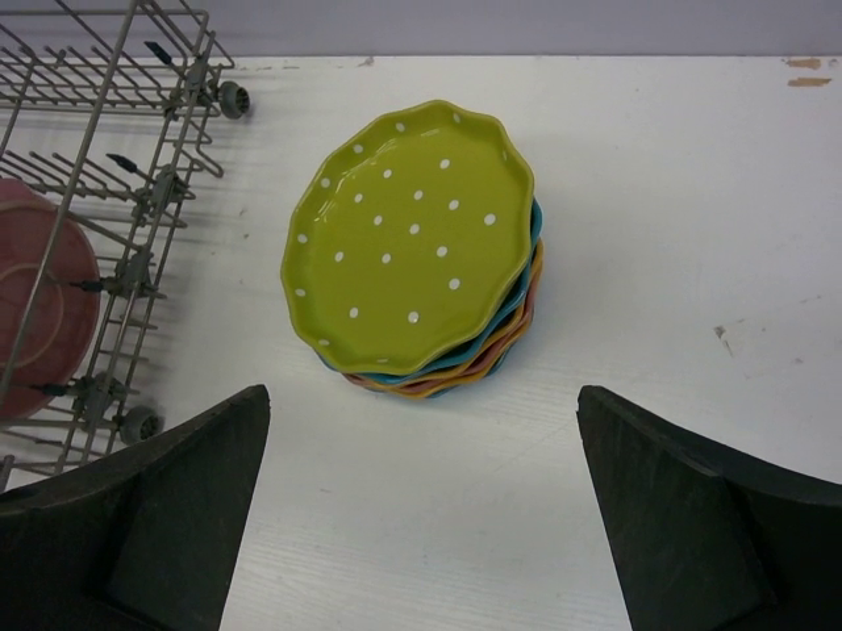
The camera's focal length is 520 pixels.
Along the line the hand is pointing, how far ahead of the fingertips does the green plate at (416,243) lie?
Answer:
About 19.6 cm
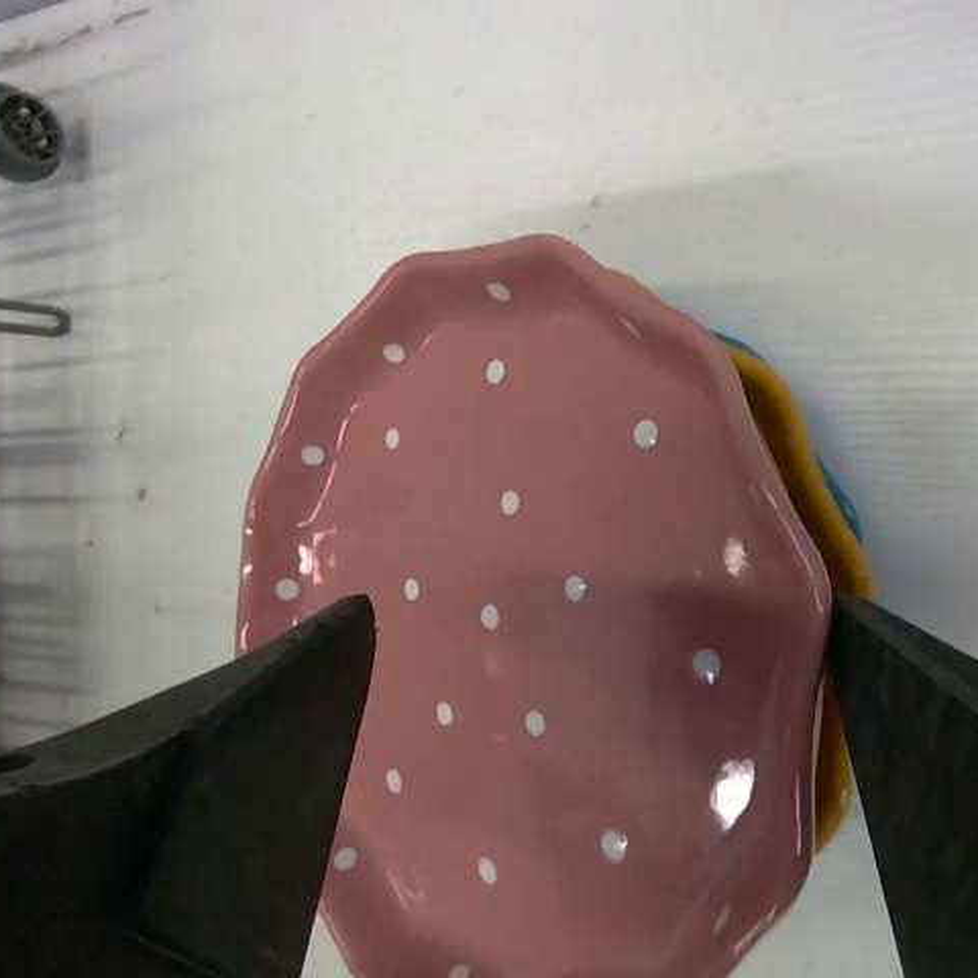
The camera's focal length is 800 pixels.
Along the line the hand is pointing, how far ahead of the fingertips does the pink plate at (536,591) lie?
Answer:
About 2.5 cm
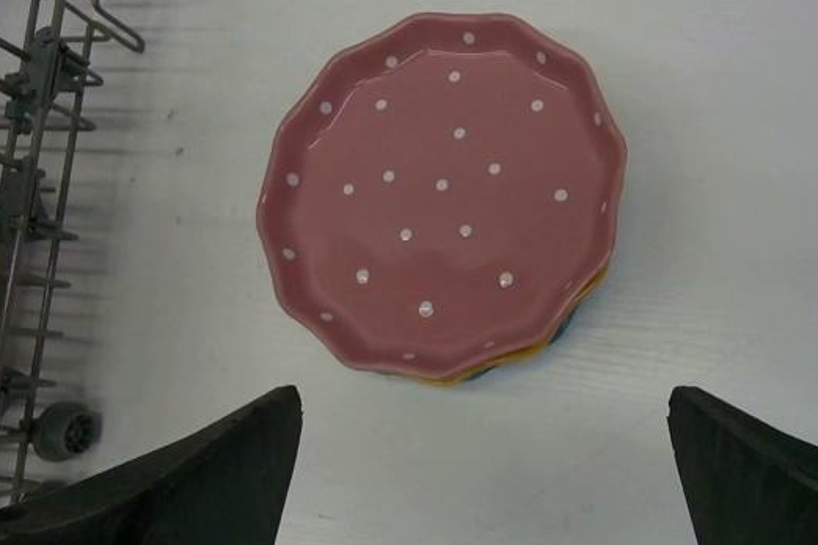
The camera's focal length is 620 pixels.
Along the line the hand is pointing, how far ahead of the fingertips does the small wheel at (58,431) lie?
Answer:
About 10.3 cm
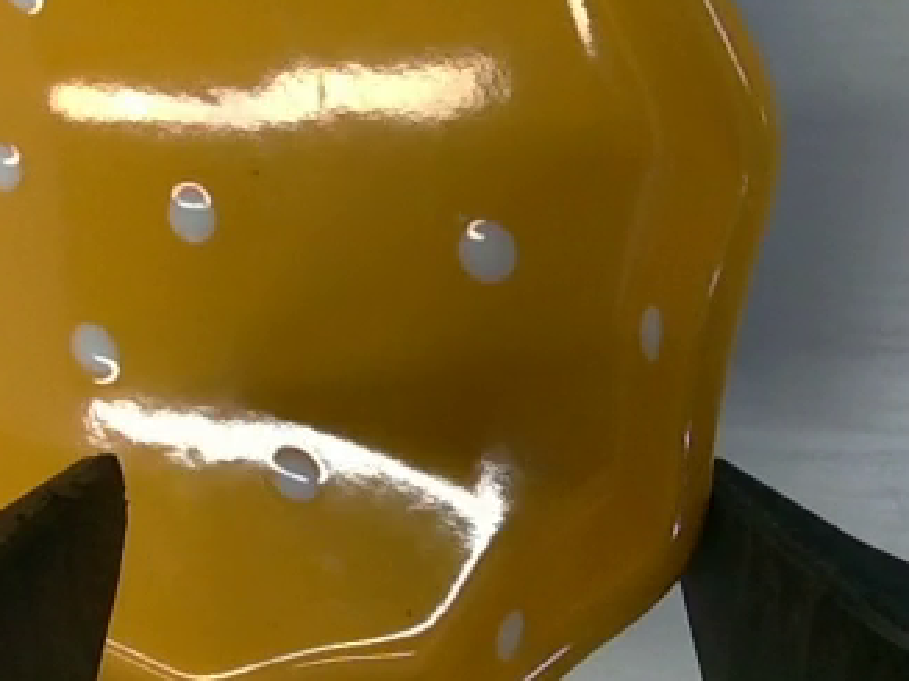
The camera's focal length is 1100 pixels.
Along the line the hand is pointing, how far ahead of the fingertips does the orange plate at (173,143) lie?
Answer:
About 4.8 cm
